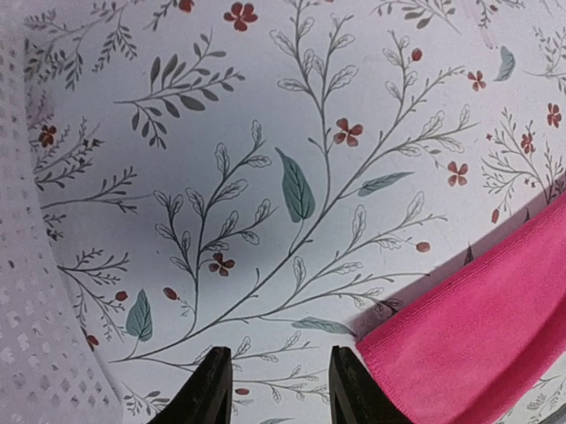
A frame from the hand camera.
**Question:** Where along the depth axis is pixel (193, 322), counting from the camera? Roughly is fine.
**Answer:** 15 centimeters

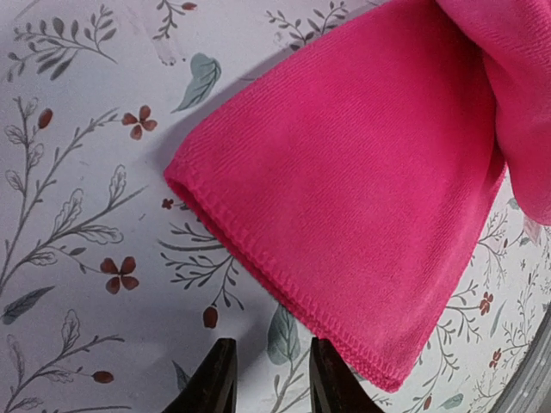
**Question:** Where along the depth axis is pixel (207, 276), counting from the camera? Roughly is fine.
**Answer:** 10 centimeters

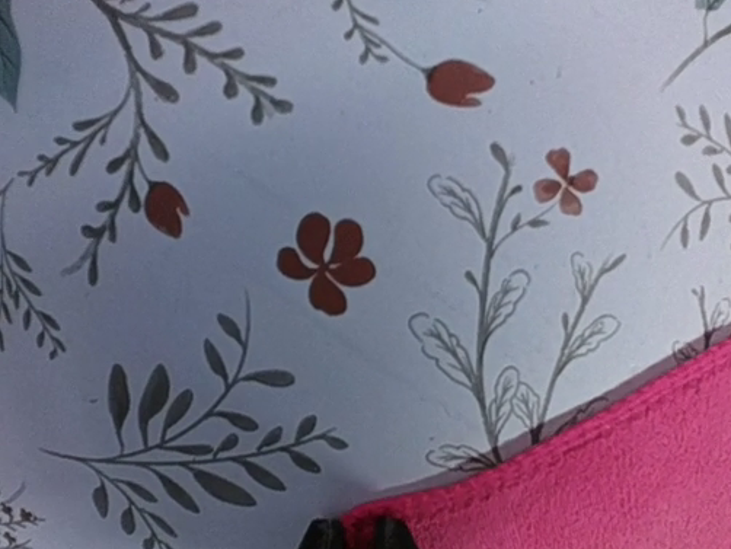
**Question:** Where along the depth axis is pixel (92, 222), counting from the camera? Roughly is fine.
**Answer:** 8 centimeters

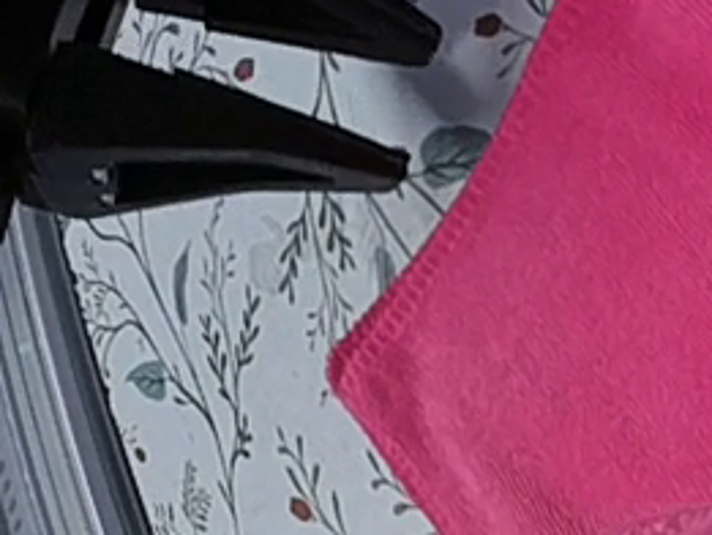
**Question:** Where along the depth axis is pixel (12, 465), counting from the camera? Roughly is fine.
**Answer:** 47 centimeters

